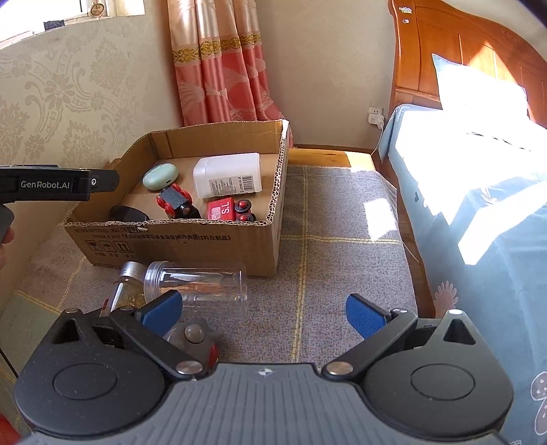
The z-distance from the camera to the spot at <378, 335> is 0.070 m.
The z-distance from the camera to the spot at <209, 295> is 0.225 m.
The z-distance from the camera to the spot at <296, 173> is 0.394 m.
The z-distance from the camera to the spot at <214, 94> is 0.773 m.
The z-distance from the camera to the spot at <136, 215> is 0.306 m.
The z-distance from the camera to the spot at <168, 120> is 0.769 m.
